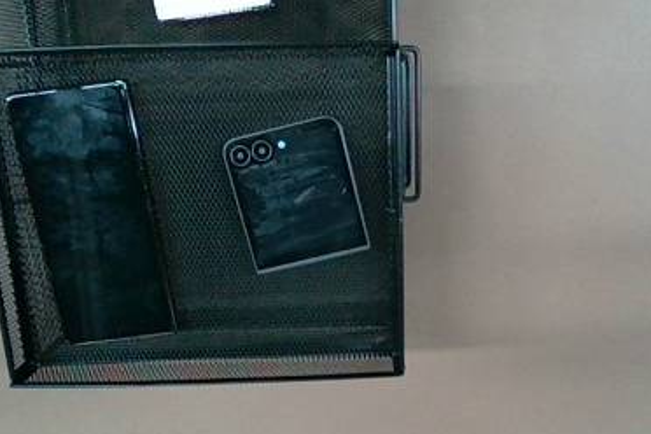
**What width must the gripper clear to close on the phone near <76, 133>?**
7.6 cm.

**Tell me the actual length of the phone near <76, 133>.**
16.3 cm.

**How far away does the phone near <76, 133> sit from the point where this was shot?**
40.6 cm.

